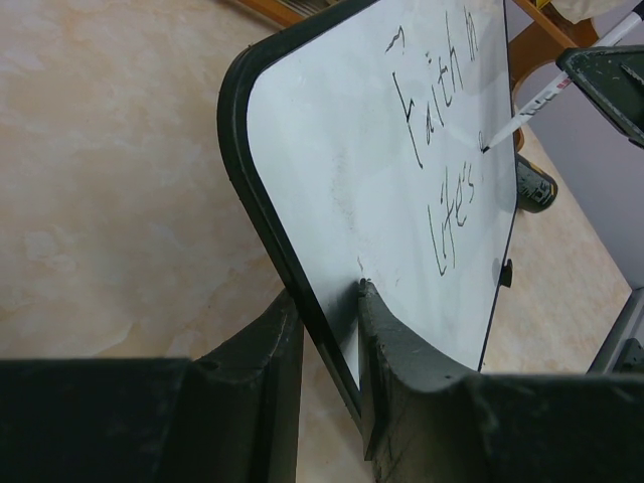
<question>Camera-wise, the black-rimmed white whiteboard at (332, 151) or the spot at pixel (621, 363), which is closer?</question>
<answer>black-rimmed white whiteboard at (332, 151)</answer>
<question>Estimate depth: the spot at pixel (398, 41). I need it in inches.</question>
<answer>6.7</answer>
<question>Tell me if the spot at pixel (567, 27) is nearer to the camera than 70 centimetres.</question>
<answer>yes</answer>
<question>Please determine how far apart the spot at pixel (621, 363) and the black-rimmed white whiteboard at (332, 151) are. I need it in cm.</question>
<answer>59.3</answer>
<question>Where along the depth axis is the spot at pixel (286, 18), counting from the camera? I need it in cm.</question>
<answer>39.8</answer>
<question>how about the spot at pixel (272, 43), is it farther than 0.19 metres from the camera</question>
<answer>no</answer>
